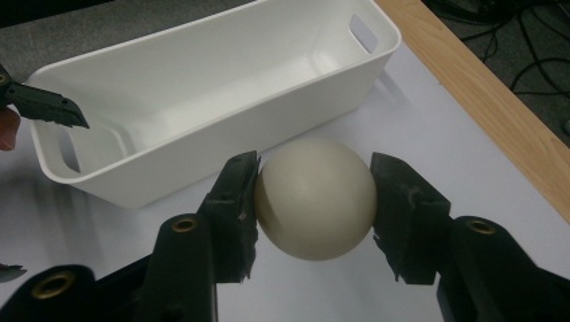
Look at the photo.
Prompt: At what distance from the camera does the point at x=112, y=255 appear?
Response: approx. 24.7 cm

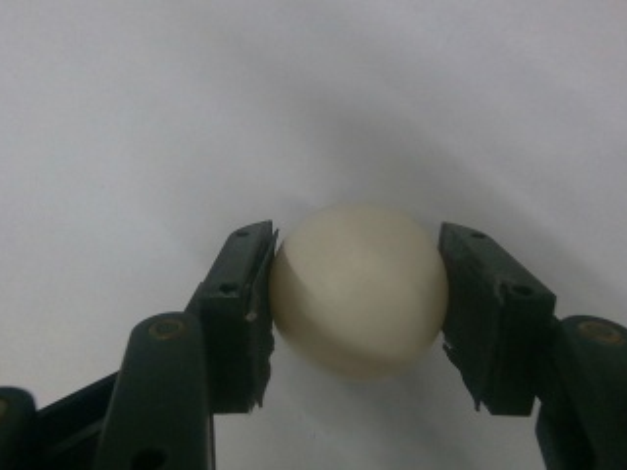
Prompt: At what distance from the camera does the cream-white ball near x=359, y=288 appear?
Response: approx. 7.4 cm

